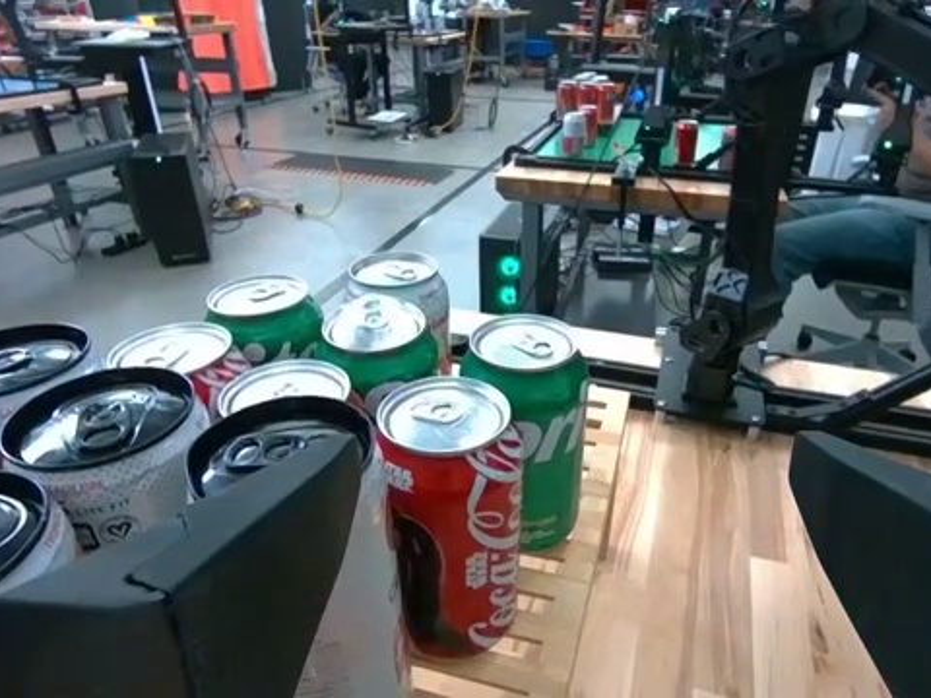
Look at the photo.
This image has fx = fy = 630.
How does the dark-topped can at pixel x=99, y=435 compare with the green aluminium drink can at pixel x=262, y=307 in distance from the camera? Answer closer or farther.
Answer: closer
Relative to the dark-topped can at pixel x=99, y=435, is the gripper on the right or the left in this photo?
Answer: right
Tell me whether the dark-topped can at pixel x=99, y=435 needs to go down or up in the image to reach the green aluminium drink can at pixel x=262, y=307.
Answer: up
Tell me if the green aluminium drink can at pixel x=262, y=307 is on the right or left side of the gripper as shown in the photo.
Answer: left
